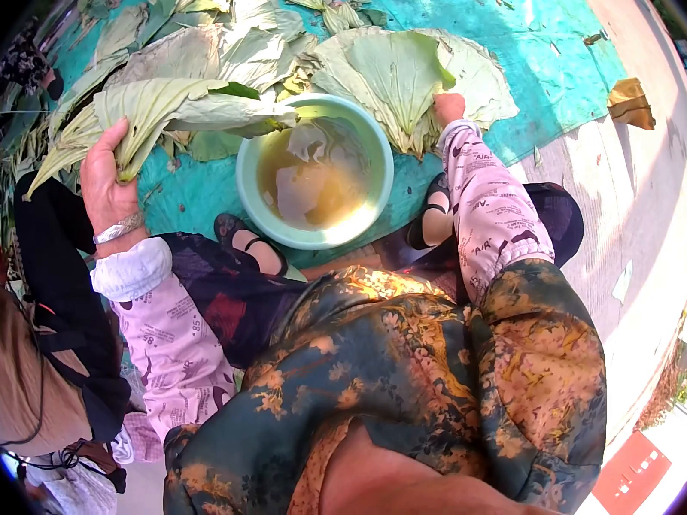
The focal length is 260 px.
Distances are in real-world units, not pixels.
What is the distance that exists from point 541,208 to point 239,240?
614 mm

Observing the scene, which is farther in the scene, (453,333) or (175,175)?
(175,175)

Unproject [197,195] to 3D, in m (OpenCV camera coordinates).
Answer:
(-0.397, -0.167, 0.623)

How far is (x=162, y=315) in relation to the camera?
0.216 meters

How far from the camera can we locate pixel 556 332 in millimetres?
139

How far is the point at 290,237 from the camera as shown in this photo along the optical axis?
0.603 meters

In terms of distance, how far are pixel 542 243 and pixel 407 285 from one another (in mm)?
191

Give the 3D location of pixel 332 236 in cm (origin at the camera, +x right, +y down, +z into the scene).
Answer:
(-2.6, -4.8, 59.9)

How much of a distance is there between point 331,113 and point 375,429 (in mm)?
595

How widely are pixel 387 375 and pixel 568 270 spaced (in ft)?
3.400

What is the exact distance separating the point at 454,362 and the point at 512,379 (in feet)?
0.184

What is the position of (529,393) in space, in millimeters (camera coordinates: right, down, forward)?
(114, 85, 117)

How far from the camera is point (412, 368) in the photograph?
0.635ft

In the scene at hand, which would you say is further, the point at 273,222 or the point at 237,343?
the point at 273,222

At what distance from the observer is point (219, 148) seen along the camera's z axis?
583mm

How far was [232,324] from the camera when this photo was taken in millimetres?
321

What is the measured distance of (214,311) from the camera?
0.302 metres

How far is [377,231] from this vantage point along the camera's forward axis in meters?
0.670

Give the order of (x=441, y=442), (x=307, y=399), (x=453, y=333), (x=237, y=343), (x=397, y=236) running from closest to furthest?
1. (x=441, y=442)
2. (x=453, y=333)
3. (x=307, y=399)
4. (x=237, y=343)
5. (x=397, y=236)

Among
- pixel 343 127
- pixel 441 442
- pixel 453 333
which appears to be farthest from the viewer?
pixel 343 127

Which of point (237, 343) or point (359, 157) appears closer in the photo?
point (237, 343)

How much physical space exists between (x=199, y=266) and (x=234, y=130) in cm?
21.7

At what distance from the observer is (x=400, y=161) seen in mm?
658
